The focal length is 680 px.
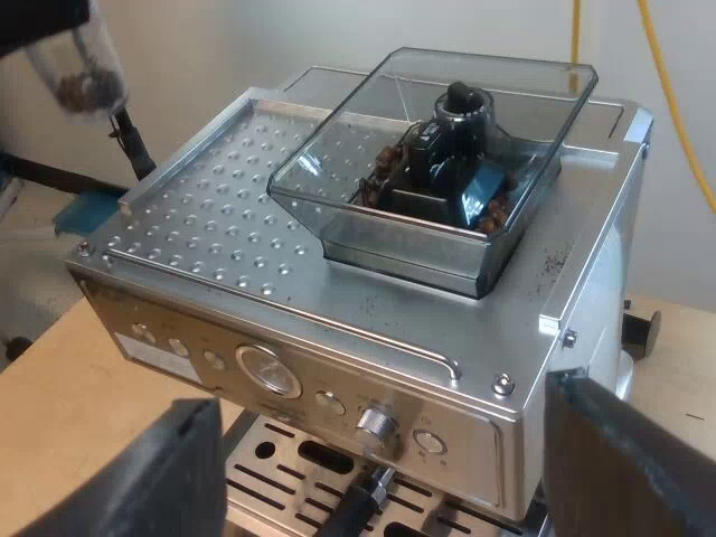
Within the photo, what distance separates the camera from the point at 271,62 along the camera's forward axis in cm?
153.7

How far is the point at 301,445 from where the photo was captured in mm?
635

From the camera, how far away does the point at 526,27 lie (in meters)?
1.18

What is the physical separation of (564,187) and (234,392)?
0.25m

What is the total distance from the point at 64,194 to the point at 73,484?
6.765ft

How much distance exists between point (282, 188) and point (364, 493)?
22.7 cm

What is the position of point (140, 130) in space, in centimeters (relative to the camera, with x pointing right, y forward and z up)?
(-65.2, 197.1, 43.3)

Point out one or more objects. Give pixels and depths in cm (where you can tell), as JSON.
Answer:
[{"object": "measuring glass", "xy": [87, 68]}, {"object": "dark handle", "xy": [352, 510], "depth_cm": 46.4}, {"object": "black knob", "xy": [639, 333], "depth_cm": 70.5}, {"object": "wooden table", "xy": [56, 380], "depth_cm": 82.0}, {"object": "smoky bean hopper", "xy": [436, 168], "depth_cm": 38.2}]

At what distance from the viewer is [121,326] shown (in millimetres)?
465

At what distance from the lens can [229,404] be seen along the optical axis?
0.75 m

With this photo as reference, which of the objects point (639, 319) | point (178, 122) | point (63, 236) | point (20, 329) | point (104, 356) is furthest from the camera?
point (63, 236)

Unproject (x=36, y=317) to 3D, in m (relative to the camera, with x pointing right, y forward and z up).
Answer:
(-0.997, 2.073, -0.108)

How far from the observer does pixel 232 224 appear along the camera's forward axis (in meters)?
0.44

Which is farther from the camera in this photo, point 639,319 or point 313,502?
point 639,319

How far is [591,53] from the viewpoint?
1128 millimetres

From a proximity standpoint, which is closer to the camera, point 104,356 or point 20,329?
point 104,356

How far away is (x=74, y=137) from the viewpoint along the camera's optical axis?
2.29 meters

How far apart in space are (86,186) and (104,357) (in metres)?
1.82
